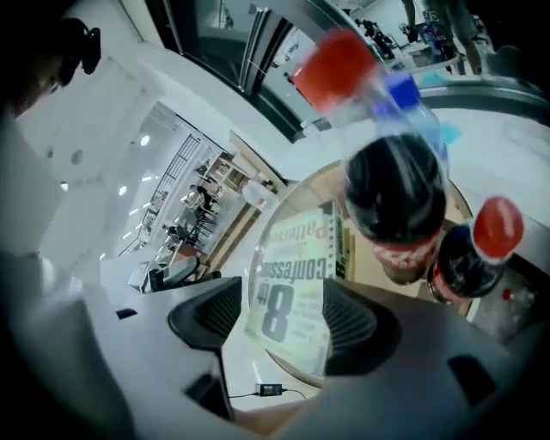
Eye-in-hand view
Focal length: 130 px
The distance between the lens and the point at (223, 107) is 2.7 feet.
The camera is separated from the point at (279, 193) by 5.6 feet.
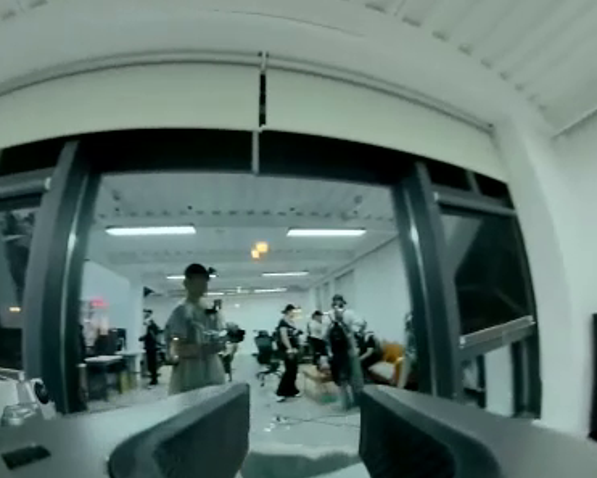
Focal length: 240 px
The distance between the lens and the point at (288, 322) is 12.3 feet.
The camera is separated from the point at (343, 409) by 8.7 feet.
